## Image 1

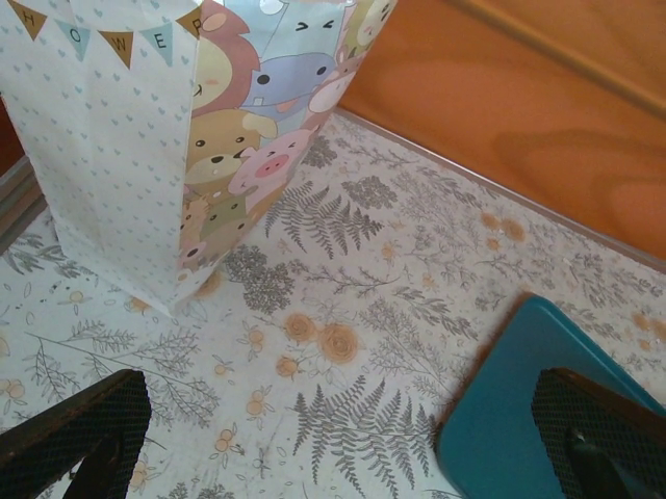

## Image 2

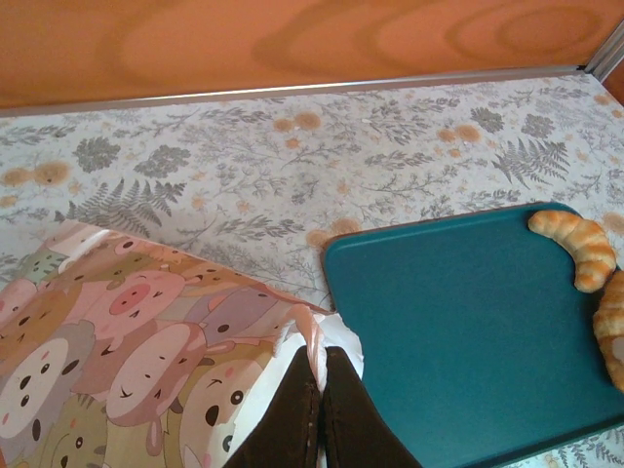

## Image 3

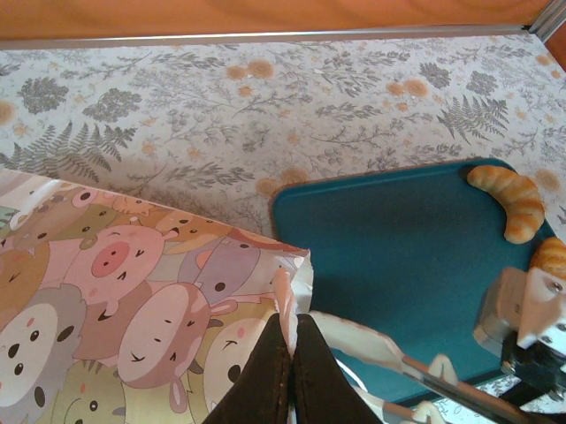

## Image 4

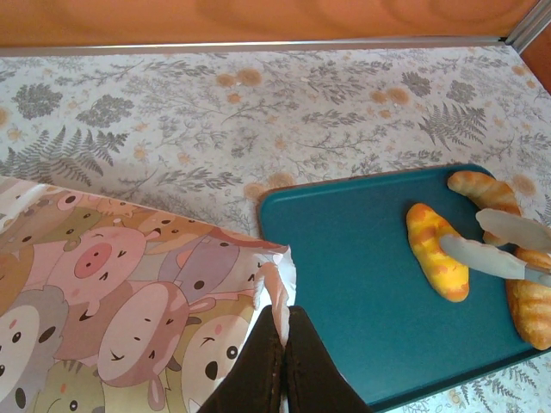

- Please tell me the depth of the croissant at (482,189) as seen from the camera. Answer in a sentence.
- The croissant at (482,189) sits 47.3cm from the camera.
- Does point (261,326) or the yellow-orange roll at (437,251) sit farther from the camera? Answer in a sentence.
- Comparing the yellow-orange roll at (437,251) and point (261,326), the more distant object is the yellow-orange roll at (437,251).
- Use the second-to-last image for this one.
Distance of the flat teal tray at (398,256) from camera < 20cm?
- Nope
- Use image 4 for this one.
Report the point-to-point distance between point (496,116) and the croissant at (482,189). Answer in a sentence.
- Measured point to point, point (496,116) and the croissant at (482,189) are 22.1cm apart.
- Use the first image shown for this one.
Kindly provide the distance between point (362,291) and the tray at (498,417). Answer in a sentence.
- A string stretched from point (362,291) to the tray at (498,417) would measure 18.6cm.
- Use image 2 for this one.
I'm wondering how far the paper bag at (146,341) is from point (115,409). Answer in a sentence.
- The 3D distance between point (115,409) and the paper bag at (146,341) comes to 3.9cm.
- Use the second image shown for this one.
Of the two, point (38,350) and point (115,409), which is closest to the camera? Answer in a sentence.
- In the depth comparison of point (38,350) and point (115,409), the closer one is point (115,409).
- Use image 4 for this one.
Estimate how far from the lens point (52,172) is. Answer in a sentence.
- Along the camera's viewing axis, point (52,172) is 40.8cm out.
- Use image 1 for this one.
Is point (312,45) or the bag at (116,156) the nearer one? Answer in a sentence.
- Checking point (312,45) against the bag at (116,156), the one with less depth is point (312,45).
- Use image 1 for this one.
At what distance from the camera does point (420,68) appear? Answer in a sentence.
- From the lens, point (420,68) is about 53.4cm away.
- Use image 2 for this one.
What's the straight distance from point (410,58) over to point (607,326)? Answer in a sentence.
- The real-world distance between point (410,58) and point (607,326) is approximately 50.9cm.
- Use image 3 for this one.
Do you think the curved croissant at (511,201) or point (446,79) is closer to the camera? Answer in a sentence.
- Depth-wise, of the curved croissant at (511,201) and point (446,79), the nearer is the curved croissant at (511,201).
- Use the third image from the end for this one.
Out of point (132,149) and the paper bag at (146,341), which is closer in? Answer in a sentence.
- Between point (132,149) and the paper bag at (146,341), the lens is nearest to the paper bag at (146,341).
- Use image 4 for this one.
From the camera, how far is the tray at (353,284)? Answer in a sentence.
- From the lens, the tray at (353,284) is about 40.6cm away.
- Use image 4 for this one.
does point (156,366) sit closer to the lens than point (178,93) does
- Yep
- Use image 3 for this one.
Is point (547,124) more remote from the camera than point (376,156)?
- Yep
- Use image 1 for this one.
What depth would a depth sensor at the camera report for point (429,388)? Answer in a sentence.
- Point (429,388) lies at roughly 40.1cm from the camera.
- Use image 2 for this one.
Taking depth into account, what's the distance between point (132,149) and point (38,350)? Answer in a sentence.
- The direct distance between point (132,149) and point (38,350) works out to 33.3cm.
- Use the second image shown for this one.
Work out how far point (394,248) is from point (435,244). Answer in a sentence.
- Point (435,244) lies at a distance from point (394,248) of about 5.6cm.
